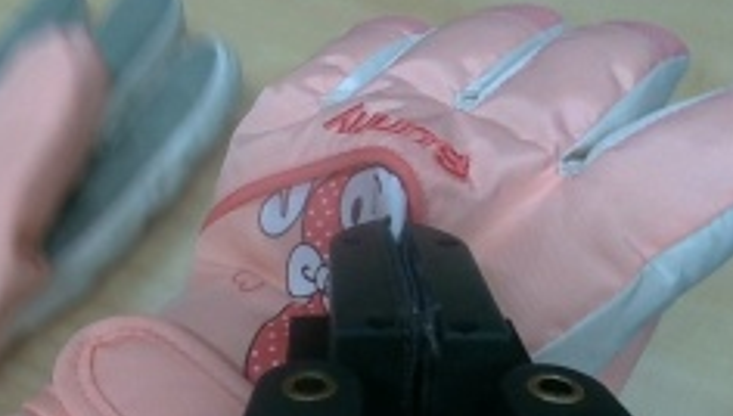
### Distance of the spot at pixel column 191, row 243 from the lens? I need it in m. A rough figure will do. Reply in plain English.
The z-distance from the camera to the spot at pixel column 191, row 243 is 0.21 meters.

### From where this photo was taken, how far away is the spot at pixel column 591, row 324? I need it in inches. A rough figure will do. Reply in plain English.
The distance between the lens and the spot at pixel column 591, row 324 is 5 inches.

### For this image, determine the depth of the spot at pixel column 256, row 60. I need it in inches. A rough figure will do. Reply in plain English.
In camera coordinates, the spot at pixel column 256, row 60 has a depth of 10 inches.

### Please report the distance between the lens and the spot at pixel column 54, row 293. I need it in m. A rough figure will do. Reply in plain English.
In this image, the depth of the spot at pixel column 54, row 293 is roughly 0.18 meters.

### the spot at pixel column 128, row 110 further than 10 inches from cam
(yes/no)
No.

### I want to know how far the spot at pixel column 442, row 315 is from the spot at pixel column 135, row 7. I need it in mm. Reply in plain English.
The direct distance between the spot at pixel column 442, row 315 and the spot at pixel column 135, row 7 works out to 183 millimeters.

